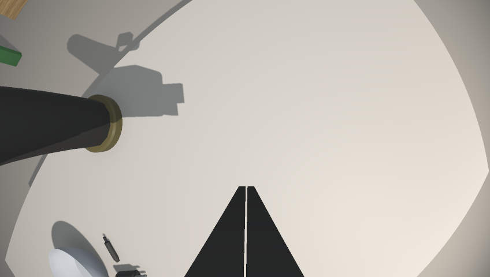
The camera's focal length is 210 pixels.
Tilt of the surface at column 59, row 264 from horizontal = 66 deg
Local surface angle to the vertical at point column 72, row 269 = 35 deg
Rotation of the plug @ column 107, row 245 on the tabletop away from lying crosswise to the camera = 68 deg
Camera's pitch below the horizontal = 88 deg
